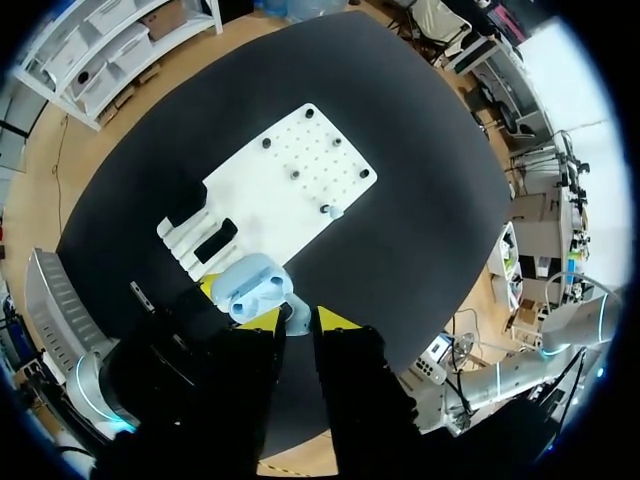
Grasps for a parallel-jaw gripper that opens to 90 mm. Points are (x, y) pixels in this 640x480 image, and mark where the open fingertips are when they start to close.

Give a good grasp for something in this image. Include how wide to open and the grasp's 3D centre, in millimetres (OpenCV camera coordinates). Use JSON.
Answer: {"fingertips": [[208, 228], [229, 254]], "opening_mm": 43, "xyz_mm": [-112, 10, 253]}

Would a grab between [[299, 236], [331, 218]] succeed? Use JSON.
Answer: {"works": false, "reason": "finger_hits_object"}

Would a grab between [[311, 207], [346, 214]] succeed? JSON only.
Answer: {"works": true}

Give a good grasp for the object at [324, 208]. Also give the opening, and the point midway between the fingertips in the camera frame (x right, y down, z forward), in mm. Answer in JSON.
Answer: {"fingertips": [[317, 220], [339, 203]], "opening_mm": 37, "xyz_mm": [28, -29, 277]}

